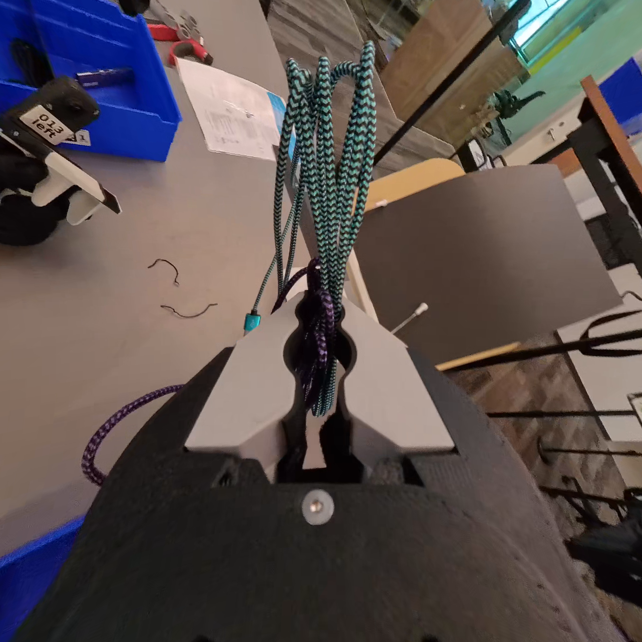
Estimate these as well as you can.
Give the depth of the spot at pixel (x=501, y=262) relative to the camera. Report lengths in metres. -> Approximately 0.43 meters.
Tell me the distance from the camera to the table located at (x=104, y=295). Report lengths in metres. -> About 0.39 meters.
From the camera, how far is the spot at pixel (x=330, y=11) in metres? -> Its depth is about 2.87 meters.
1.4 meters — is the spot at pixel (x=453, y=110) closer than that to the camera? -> No.
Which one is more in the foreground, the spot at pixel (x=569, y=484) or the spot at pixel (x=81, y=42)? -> The spot at pixel (x=81, y=42) is closer to the camera.
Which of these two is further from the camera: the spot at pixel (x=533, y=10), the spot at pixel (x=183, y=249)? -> The spot at pixel (x=533, y=10) is deeper.
